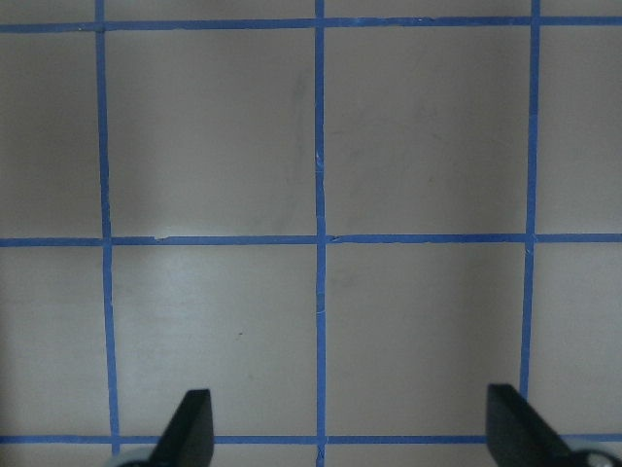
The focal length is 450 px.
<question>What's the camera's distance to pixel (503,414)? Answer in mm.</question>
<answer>132</answer>
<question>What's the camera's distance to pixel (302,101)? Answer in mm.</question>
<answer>501</answer>
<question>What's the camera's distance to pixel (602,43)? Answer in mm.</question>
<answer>492</answer>
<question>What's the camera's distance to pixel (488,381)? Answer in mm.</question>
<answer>525</answer>
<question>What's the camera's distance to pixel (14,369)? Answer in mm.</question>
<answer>531</answer>
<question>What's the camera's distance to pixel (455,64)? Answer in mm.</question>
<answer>496</answer>
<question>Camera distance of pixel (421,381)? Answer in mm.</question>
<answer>526</answer>
